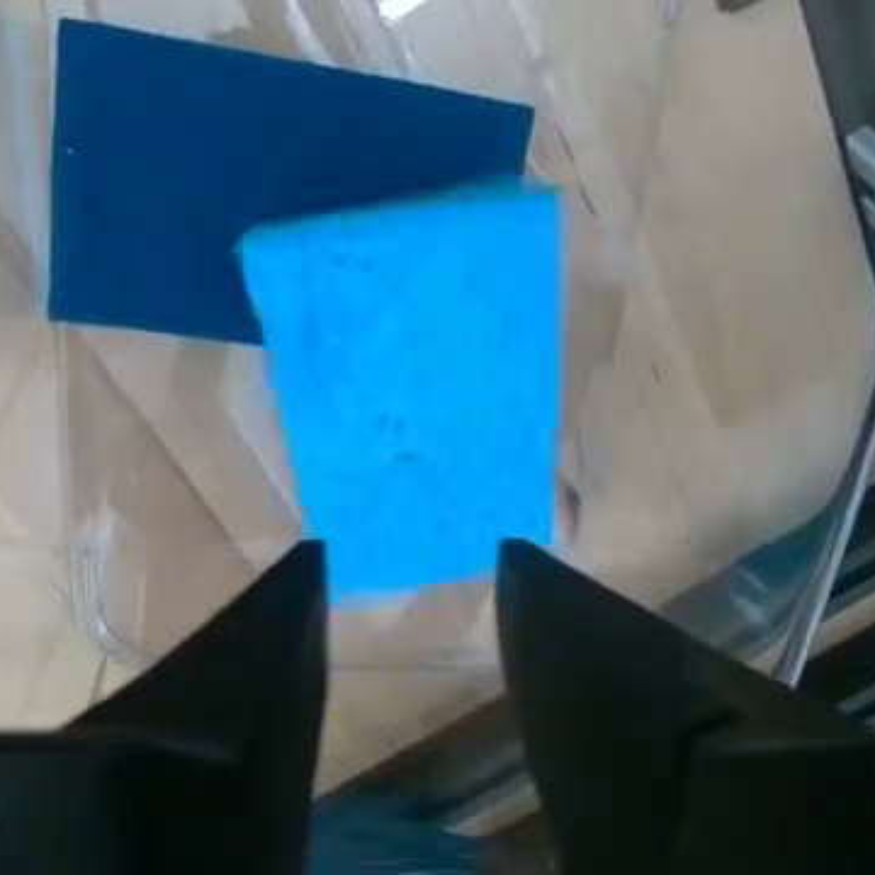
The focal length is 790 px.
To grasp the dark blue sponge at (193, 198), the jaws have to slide left.
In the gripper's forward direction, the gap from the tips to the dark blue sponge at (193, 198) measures 8.8cm.
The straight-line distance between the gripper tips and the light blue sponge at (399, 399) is 7.4cm.
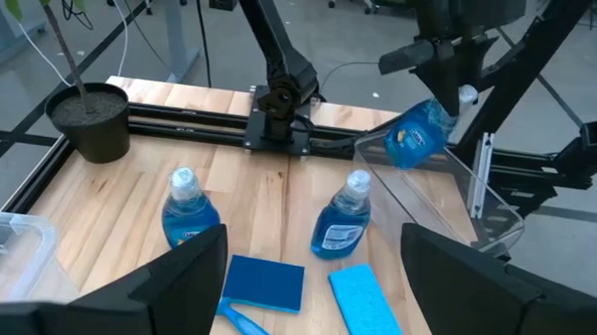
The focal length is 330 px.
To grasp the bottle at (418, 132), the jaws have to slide right.
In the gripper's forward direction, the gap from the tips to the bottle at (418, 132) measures 35.7cm.
